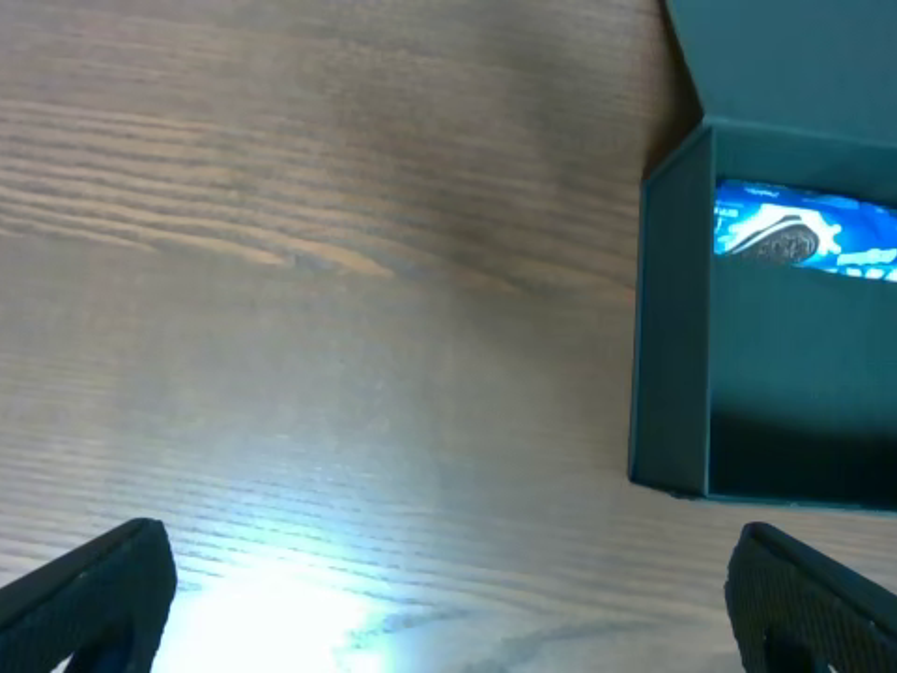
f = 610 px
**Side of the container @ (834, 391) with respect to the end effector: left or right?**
right

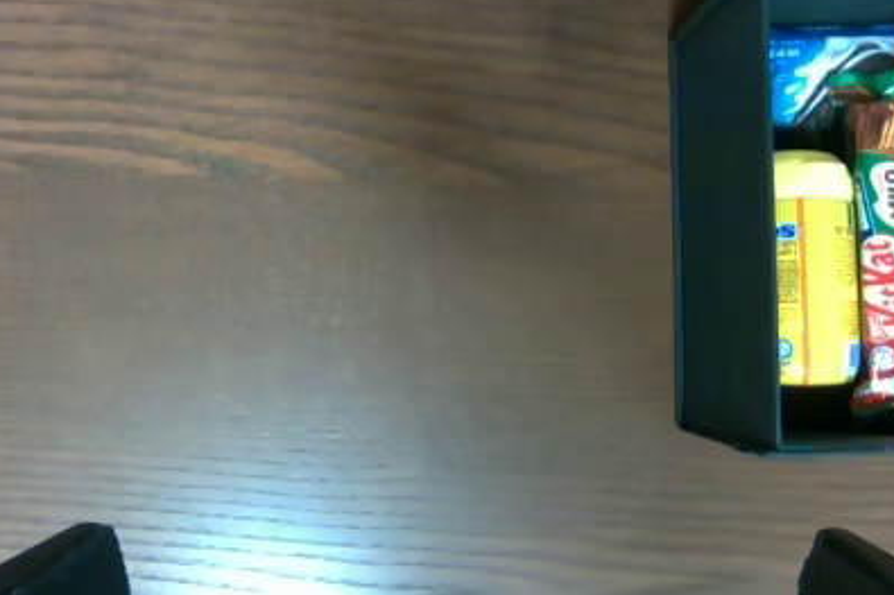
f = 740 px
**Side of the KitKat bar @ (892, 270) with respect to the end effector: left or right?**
right

